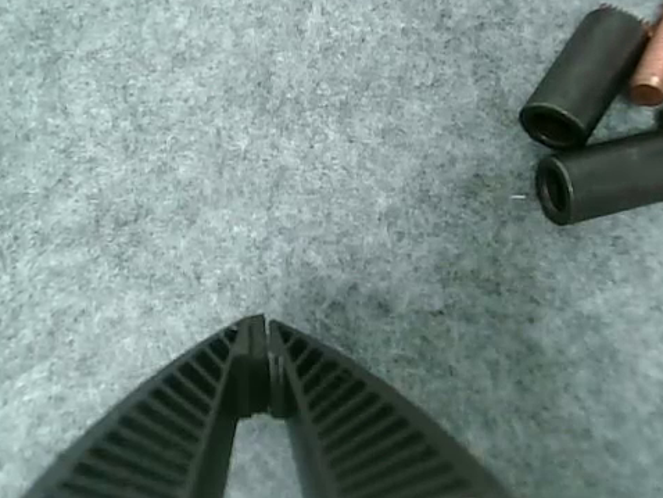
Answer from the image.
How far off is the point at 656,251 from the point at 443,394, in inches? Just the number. 2.6
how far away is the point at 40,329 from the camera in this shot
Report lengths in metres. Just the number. 0.157
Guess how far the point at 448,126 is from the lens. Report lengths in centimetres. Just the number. 17.0
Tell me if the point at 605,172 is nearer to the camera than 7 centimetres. No.
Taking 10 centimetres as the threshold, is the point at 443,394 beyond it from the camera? Yes.
